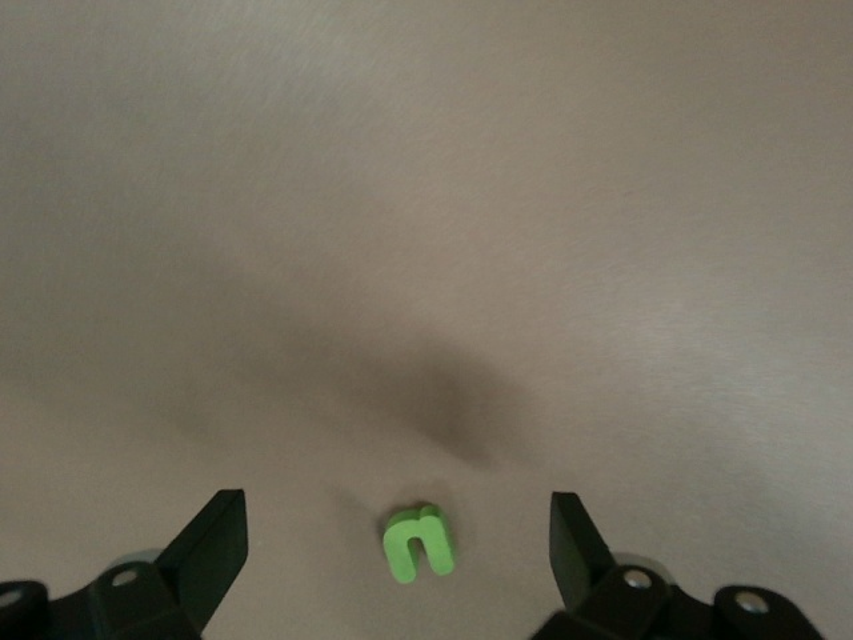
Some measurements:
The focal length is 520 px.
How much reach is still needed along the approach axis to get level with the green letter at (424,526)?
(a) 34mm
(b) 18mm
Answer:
(b) 18mm
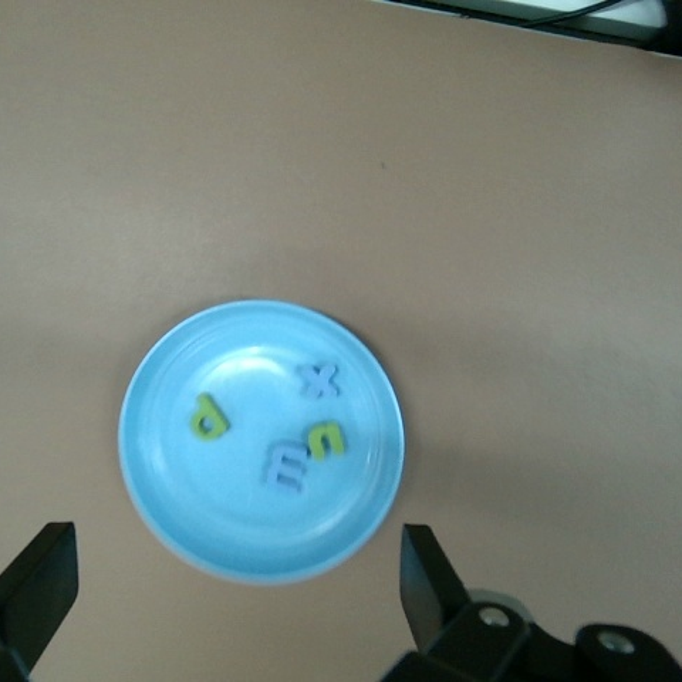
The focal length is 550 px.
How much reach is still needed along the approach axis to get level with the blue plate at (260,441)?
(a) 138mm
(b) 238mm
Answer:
(b) 238mm
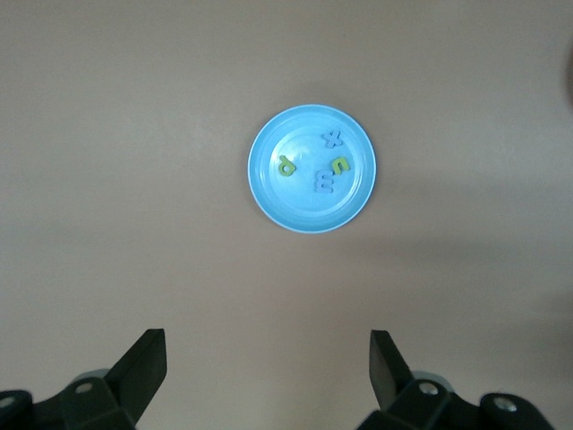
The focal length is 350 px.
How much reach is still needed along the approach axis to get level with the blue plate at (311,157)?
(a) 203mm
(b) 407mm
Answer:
(b) 407mm
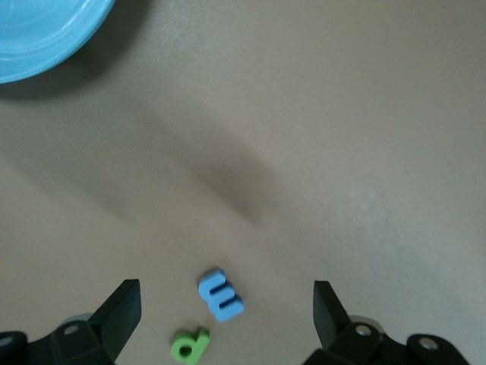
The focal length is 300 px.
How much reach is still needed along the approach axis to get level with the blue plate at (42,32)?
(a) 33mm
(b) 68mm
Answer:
(a) 33mm
